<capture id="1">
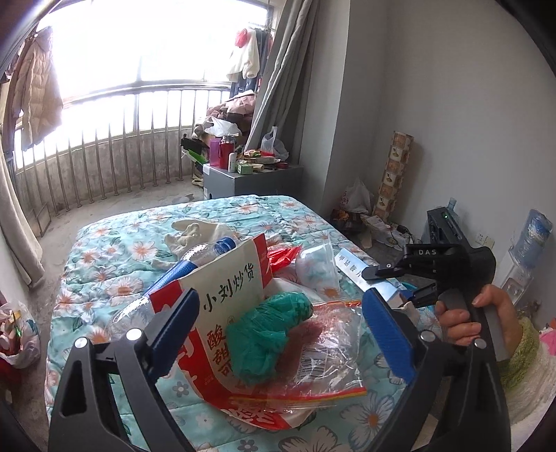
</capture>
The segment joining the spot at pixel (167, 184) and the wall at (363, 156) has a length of 1.89 meters.
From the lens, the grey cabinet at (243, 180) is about 1.06 meters away.
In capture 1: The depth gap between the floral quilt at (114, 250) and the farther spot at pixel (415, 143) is 0.98 meters.
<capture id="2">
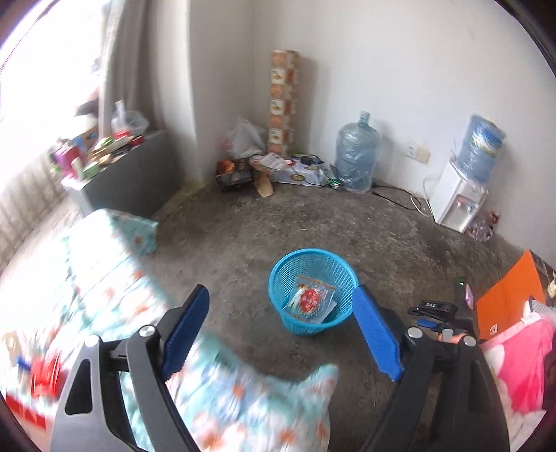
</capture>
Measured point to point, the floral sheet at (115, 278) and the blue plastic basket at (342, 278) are 0.59 meters apart.
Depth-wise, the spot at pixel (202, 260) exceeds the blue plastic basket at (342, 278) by 0.23 meters.
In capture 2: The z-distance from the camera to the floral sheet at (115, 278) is 0.25 meters.
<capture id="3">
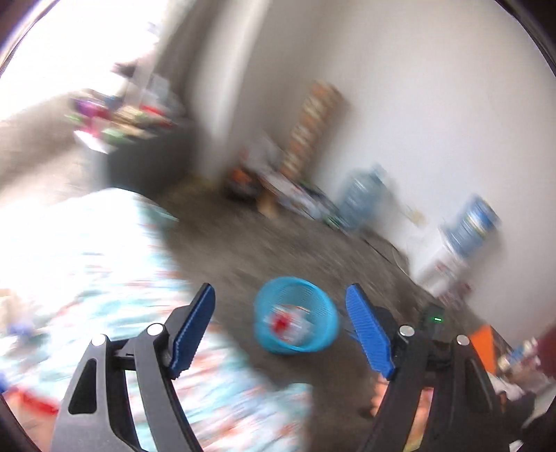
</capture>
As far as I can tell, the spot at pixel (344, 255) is 1.22 meters from the camera.
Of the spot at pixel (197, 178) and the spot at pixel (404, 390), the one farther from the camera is the spot at pixel (197, 178).
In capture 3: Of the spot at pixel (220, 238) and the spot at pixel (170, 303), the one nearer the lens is the spot at pixel (170, 303).
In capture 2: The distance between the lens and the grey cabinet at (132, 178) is 0.83 meters.
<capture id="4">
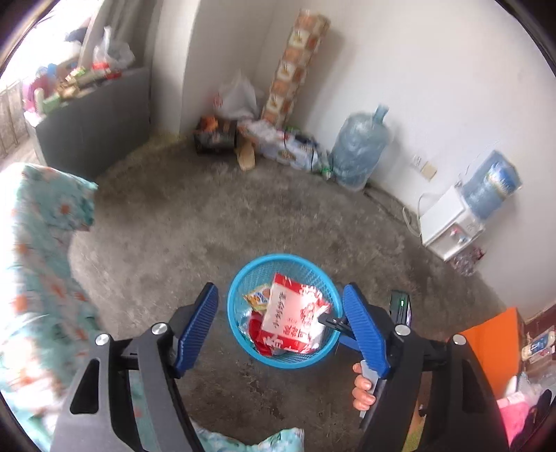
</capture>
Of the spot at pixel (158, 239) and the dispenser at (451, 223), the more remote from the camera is the dispenser at (451, 223).
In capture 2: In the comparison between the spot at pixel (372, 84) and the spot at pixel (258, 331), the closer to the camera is the spot at pixel (258, 331).
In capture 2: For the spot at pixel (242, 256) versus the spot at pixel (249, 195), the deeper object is the spot at pixel (249, 195).
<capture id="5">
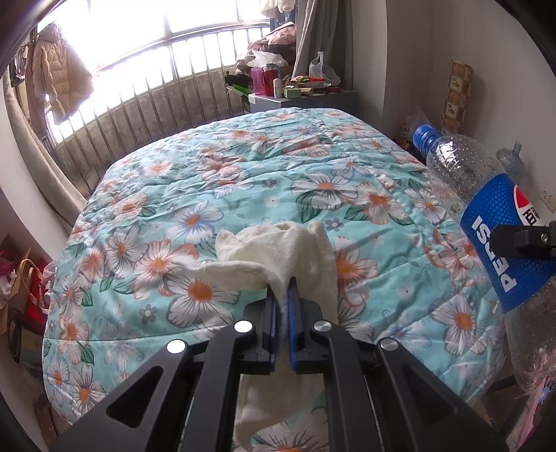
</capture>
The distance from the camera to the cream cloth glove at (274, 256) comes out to 0.11 meters.
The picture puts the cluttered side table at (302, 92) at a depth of 0.88 meters.
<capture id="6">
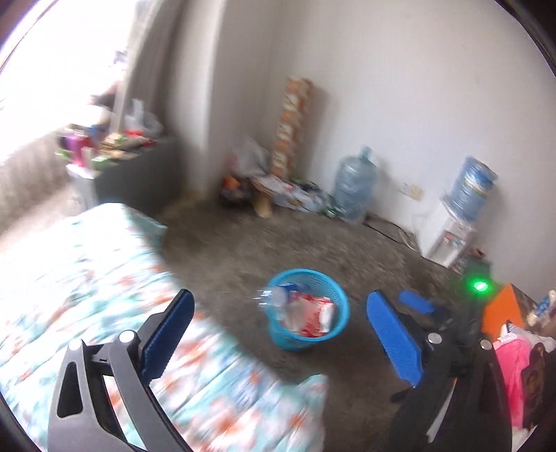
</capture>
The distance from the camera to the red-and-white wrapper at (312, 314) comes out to 0.65 meters.
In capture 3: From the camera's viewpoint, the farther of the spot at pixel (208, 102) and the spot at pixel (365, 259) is the spot at pixel (365, 259).
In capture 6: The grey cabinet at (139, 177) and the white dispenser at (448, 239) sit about 1.80 meters from each other.
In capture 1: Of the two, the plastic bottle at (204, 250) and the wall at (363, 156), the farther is the wall.
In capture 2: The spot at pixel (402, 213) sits 1.15 meters from the camera.
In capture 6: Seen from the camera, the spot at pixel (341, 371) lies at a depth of 0.63 meters.
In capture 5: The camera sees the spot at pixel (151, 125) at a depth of 1.64 meters.
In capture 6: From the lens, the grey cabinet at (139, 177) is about 0.86 meters away.
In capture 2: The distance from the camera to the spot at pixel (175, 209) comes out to 1.08 meters.
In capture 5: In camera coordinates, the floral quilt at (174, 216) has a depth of 0.23 meters.
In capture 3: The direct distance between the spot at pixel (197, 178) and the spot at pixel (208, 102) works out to 0.49 meters.
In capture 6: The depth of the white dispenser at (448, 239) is 1.06 meters.
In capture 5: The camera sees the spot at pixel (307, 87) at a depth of 0.95 meters.
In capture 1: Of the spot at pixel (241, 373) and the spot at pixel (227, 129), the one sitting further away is the spot at pixel (227, 129).
